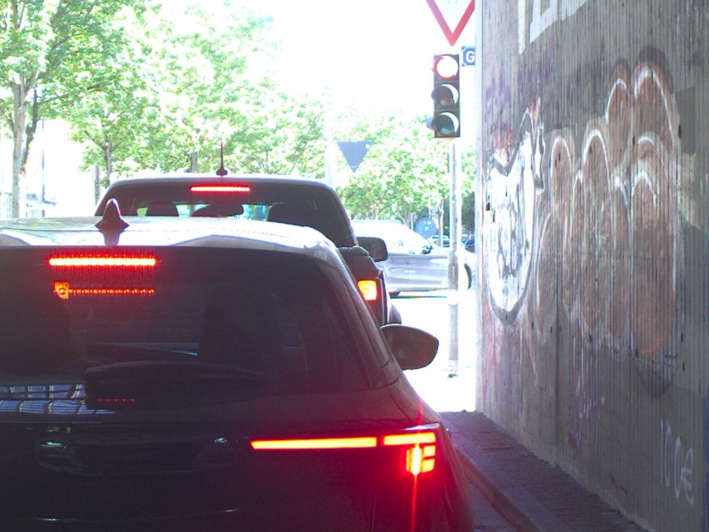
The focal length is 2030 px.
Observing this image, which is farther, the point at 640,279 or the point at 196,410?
the point at 640,279

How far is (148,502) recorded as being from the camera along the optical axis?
433cm

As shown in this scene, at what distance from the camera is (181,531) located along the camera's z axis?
4.31 m

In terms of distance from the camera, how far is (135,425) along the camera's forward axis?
4.32m

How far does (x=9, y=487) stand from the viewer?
4271 millimetres

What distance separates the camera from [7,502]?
425 centimetres

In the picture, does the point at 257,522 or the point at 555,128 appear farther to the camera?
the point at 555,128

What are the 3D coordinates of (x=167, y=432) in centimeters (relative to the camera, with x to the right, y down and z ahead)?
(-40, 35, 432)

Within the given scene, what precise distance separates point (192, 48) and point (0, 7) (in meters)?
8.54

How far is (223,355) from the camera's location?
4632 mm

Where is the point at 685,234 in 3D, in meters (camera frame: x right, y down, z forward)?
(1.45, -0.14, 8.96)

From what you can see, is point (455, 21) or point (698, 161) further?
point (455, 21)

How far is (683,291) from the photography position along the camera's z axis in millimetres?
8889

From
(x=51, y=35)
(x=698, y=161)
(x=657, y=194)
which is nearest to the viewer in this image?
(x=698, y=161)

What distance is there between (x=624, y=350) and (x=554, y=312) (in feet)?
7.77

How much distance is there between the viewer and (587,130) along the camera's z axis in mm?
11392

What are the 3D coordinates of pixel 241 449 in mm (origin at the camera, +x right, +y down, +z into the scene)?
(-240, 384, 4287)

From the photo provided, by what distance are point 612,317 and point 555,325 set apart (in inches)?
75.4

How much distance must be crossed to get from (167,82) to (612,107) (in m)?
48.6

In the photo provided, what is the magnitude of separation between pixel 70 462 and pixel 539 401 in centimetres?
936

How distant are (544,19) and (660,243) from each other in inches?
158

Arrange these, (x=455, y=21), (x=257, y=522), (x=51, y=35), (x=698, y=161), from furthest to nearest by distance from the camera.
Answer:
(x=51, y=35) > (x=455, y=21) > (x=698, y=161) > (x=257, y=522)

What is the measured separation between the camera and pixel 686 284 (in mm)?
8872
